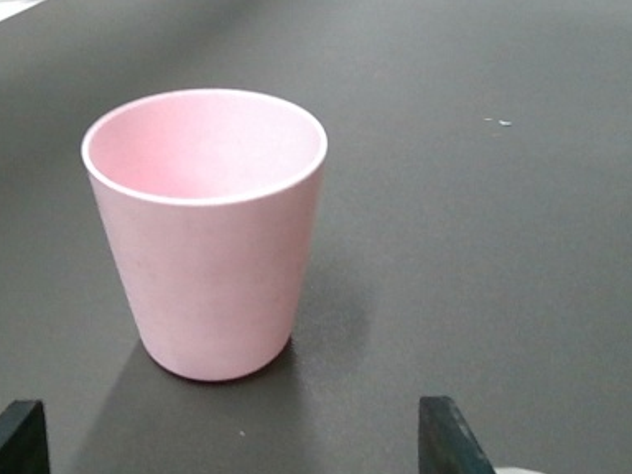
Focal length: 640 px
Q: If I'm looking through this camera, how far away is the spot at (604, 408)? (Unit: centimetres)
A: The spot at (604, 408) is at a depth of 22.3 centimeters.
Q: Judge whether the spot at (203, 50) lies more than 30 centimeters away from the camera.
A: yes
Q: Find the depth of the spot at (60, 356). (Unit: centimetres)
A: In camera coordinates, the spot at (60, 356) has a depth of 23.0 centimeters.
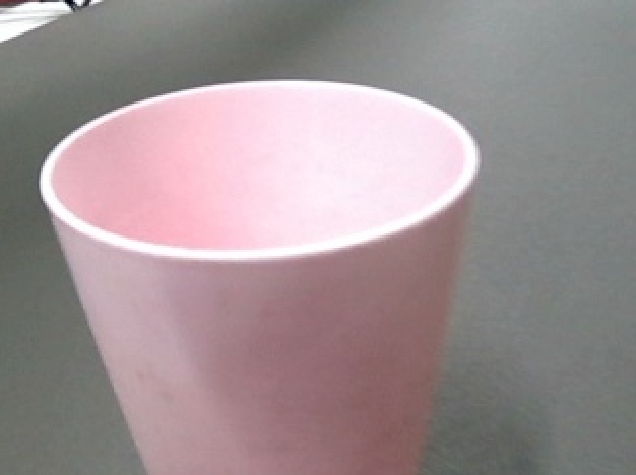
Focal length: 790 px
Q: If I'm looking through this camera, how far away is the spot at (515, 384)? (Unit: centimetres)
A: The spot at (515, 384) is at a depth of 20.6 centimeters.
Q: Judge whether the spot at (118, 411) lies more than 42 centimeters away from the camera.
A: no
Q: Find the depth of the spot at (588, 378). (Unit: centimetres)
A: In camera coordinates, the spot at (588, 378) has a depth of 20.8 centimeters.
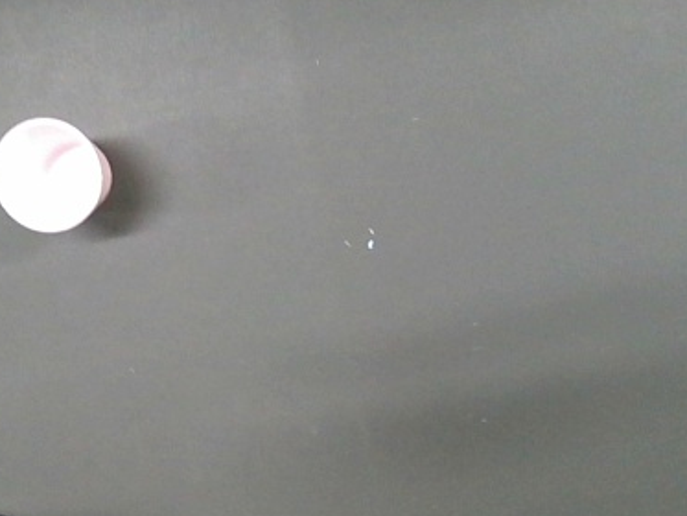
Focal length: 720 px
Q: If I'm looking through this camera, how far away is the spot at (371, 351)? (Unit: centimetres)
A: The spot at (371, 351) is at a depth of 60.9 centimeters.
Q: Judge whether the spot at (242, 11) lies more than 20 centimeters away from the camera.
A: yes
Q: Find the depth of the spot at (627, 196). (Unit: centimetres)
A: In camera coordinates, the spot at (627, 196) has a depth of 61.4 centimeters.
